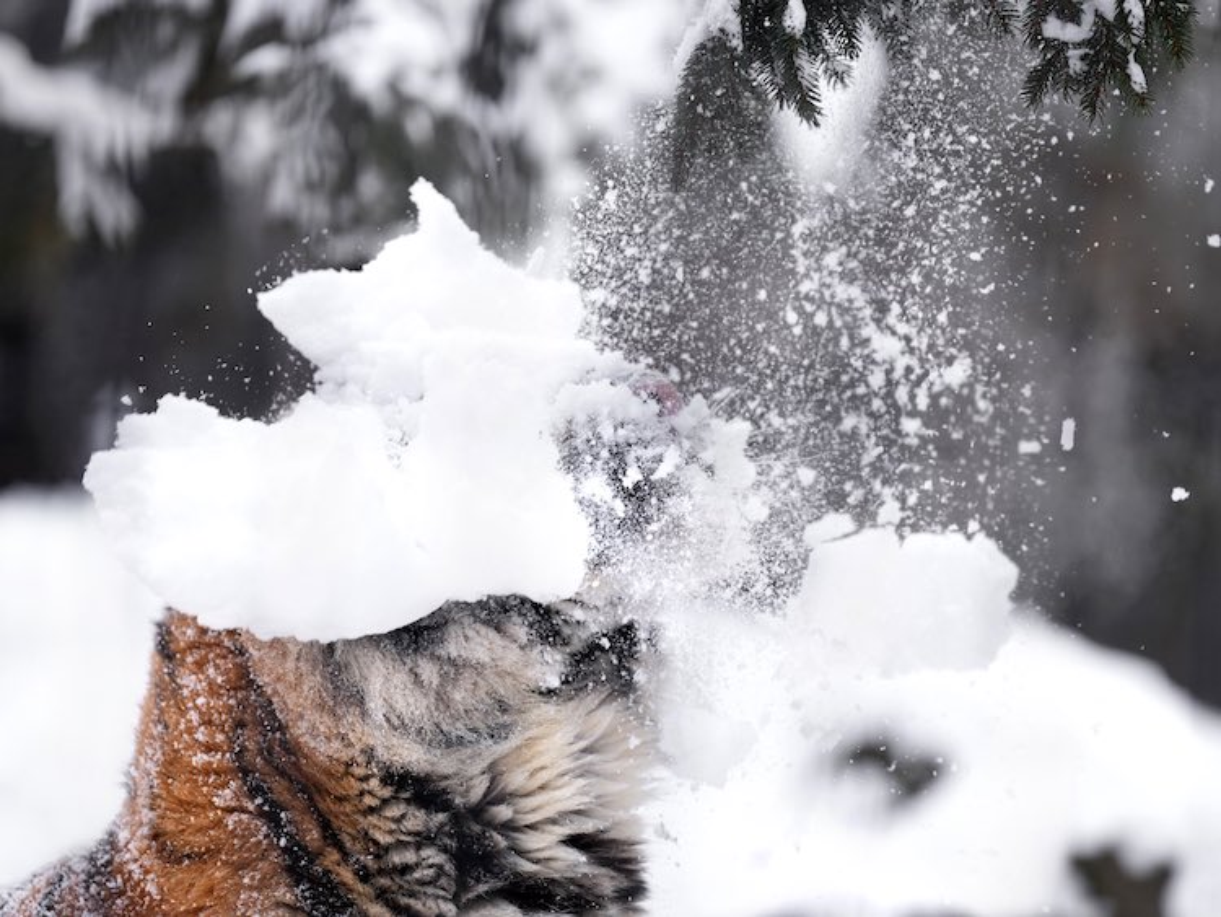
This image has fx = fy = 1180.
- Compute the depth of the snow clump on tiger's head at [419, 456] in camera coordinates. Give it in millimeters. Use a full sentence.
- Looking through the camera, the snow clump on tiger's head at [419, 456] is about 812 mm away.
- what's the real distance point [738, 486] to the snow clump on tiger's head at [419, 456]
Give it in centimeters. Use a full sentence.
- Going straight from point [738, 486] to the snow clump on tiger's head at [419, 456] covers 24.4 cm.
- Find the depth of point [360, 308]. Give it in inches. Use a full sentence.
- The estimated depth of point [360, 308] from the camera is 33.4 in.
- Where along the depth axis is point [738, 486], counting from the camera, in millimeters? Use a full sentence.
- Seen from the camera, point [738, 486] lies at a depth of 894 mm.
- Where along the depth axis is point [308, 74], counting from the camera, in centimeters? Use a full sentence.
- Looking through the camera, point [308, 74] is about 90.0 cm away.
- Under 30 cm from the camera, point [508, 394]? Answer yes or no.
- no
